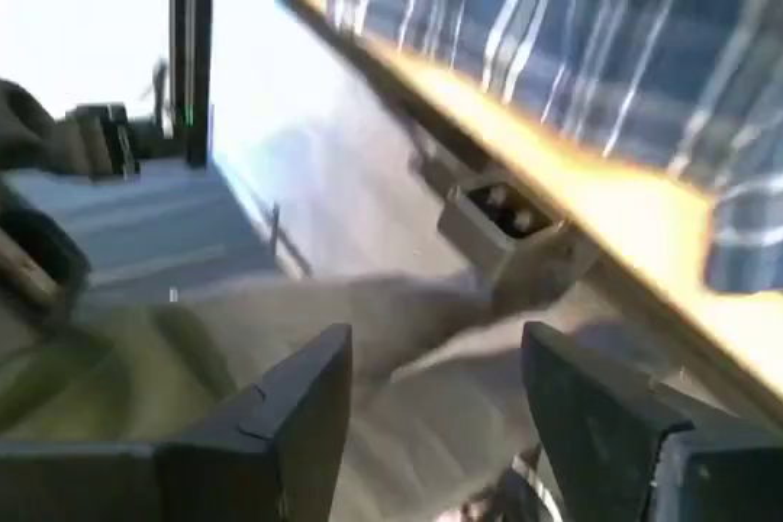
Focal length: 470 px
Sideways adjustment for the plaid cloth at 701,86? Report lengths in cm. No need to be exact. Digits only. Positive means right. 10
in my own camera frame should I move up or down so I'm pointing straight at the plaid cloth at 701,86 up
What is the forward (approach-axis) distance from the jaw tips to the plaid cloth at 701,86? Report lengths in cm. No need to be exact. Digits only. 8
